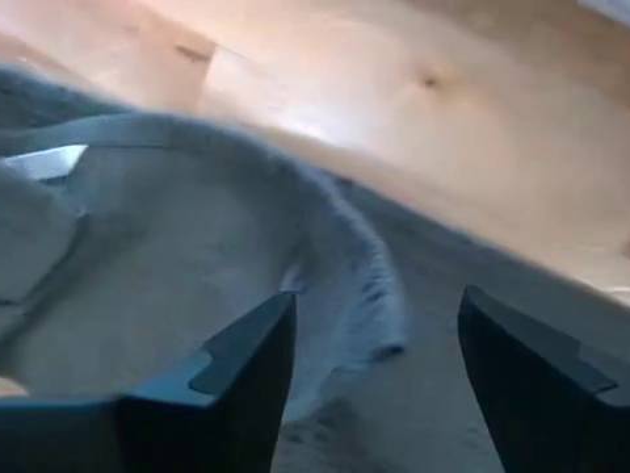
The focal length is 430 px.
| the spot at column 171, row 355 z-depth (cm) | 22.3 |
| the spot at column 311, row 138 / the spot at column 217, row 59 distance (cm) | 5.6 |
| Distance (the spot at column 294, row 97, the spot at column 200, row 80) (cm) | 4.7 |
